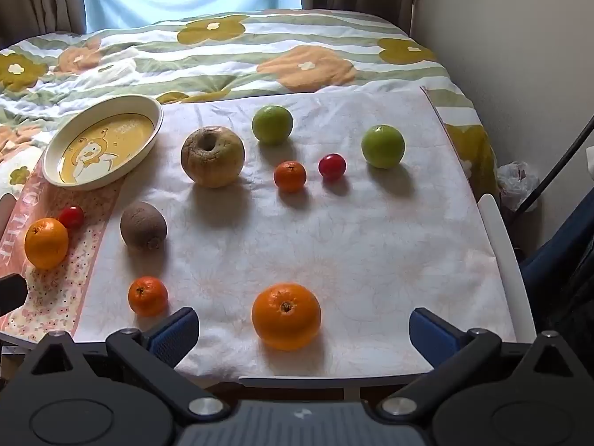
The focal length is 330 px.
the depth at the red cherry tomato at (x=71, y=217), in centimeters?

Approximately 32.6 centimeters.

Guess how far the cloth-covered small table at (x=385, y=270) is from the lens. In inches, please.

12.8 inches, roughly.

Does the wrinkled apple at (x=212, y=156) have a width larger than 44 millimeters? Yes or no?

yes

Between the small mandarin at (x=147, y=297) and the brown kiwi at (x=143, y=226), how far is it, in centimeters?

Roughly 7.6 centimeters.

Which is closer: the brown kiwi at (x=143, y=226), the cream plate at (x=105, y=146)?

The closer one is the brown kiwi.

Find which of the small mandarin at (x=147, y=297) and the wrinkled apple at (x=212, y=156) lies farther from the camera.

I think the wrinkled apple.

